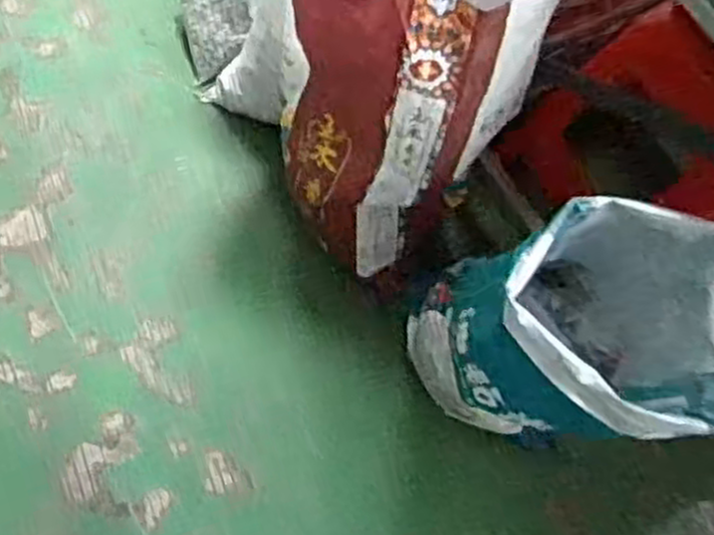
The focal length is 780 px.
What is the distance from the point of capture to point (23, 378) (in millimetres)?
1181

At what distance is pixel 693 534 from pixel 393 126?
0.817m

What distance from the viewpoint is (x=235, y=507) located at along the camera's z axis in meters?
1.200

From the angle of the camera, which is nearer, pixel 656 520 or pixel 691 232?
pixel 691 232

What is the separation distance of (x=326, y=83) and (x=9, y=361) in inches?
26.26

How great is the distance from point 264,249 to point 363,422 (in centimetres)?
34.0

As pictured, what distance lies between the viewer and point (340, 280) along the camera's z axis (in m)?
1.364

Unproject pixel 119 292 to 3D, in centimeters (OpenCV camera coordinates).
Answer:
(-40.4, 4.3, 126.7)

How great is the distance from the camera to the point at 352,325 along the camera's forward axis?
138.1cm

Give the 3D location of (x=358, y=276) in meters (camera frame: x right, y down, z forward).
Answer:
(-0.008, 0.014, 1.348)

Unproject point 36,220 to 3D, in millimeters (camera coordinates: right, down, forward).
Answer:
(-556, -81, 1263)

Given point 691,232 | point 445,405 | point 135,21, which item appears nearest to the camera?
point 691,232

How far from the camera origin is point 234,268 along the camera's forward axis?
134.1cm

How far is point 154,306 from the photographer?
1.273 metres

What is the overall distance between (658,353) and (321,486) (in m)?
0.538

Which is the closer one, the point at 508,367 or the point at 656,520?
the point at 508,367

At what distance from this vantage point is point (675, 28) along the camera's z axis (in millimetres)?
1111

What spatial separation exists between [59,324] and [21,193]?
248 mm

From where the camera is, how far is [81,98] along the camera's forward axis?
1.371 meters

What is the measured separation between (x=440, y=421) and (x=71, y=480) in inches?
24.35

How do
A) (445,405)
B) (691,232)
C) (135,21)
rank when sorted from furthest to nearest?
(135,21) > (445,405) > (691,232)

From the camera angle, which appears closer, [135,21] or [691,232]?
[691,232]

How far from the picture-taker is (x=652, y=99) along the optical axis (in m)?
1.194
